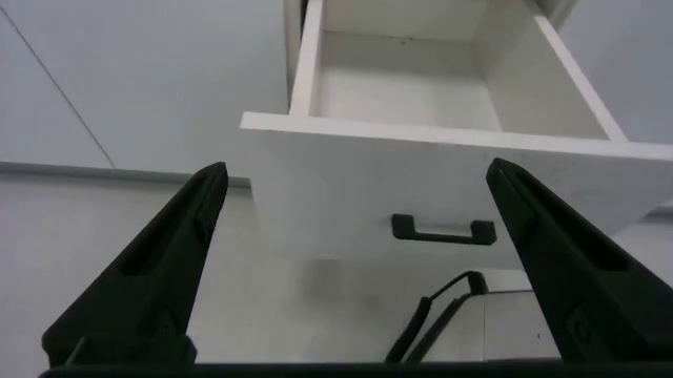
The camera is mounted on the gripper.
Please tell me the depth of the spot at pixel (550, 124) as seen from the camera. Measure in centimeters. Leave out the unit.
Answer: 39.5
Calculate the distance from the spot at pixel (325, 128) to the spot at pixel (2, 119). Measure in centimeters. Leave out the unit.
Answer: 65.3
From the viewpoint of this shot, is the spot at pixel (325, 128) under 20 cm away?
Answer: no
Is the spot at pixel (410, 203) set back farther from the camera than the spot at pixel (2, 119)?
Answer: no
